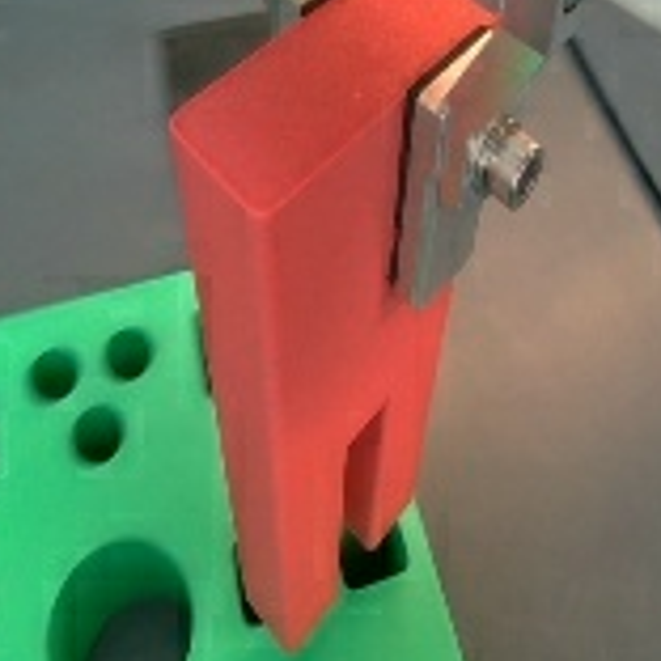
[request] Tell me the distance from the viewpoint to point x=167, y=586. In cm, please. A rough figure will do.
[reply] ~28 cm
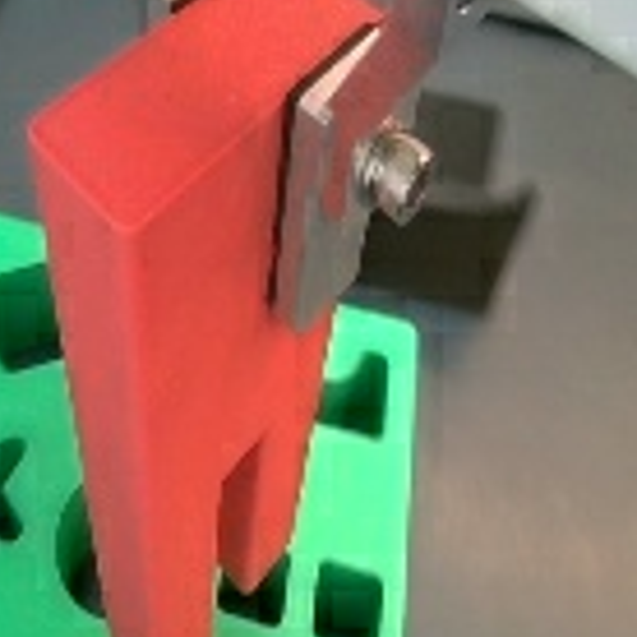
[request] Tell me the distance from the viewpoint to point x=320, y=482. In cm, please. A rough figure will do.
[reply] ~32 cm
